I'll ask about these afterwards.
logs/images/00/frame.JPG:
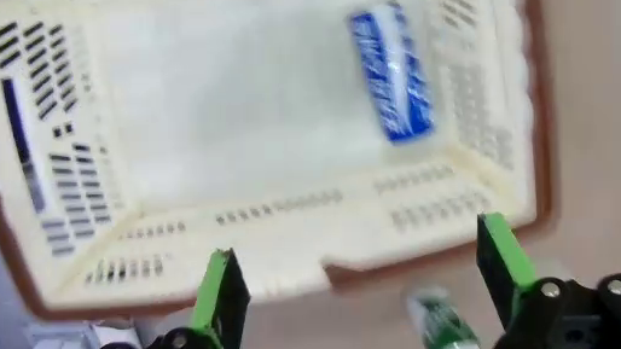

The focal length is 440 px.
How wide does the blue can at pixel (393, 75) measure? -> 57 mm.
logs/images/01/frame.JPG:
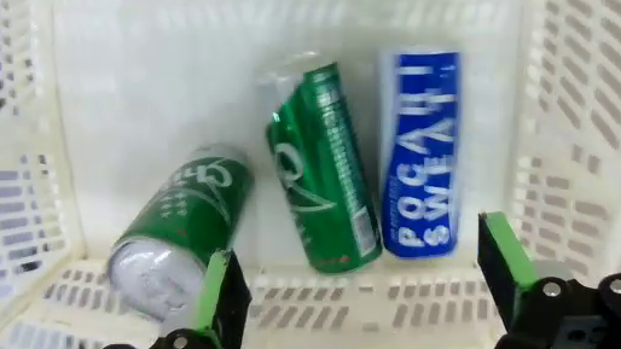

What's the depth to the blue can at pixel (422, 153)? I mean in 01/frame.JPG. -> 221 mm.
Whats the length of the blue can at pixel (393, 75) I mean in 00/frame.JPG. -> 137 mm.
